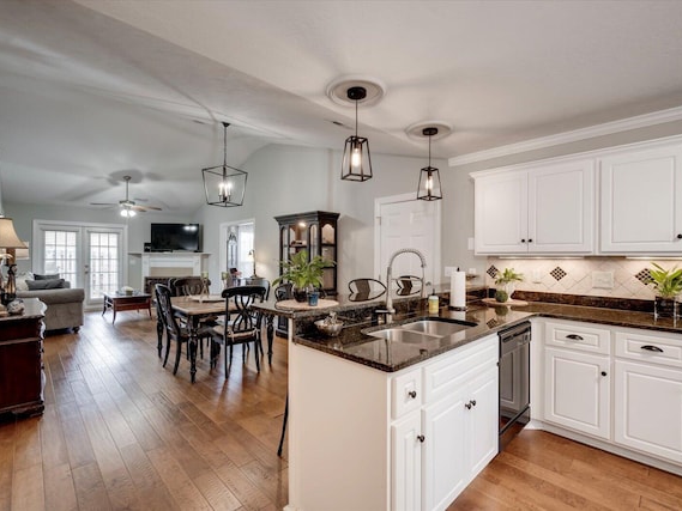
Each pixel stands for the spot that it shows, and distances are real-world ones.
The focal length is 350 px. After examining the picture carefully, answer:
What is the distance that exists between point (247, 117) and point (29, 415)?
11.0 ft

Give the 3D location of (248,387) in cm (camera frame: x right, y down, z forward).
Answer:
(-93, 133, 350)

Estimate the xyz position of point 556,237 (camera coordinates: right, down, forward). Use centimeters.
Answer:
(177, -15, 282)

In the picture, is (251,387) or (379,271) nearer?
(251,387)

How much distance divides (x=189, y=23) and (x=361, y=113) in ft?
4.30

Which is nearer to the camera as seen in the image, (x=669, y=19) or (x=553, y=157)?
(x=669, y=19)

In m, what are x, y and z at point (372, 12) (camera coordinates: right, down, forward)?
(0.14, -1.09, 1.54)

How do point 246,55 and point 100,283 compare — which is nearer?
point 246,55

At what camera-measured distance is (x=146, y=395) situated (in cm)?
329

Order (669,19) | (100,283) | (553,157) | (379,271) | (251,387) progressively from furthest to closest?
(100,283), (379,271), (251,387), (553,157), (669,19)

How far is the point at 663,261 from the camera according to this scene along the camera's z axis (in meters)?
2.59

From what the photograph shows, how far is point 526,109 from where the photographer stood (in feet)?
8.05

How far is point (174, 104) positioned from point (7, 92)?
2.32 metres

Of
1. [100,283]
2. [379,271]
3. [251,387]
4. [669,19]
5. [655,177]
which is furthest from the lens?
[100,283]

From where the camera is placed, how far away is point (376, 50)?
1822 millimetres

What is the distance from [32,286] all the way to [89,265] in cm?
263

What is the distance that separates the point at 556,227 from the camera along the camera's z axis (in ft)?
9.24

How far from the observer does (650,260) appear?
8.64 ft

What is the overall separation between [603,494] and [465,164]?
2.81m

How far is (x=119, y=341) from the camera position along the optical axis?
17.3 ft

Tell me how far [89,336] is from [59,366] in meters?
1.60

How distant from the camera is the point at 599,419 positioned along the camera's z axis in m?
2.35

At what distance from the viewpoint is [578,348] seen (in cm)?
244
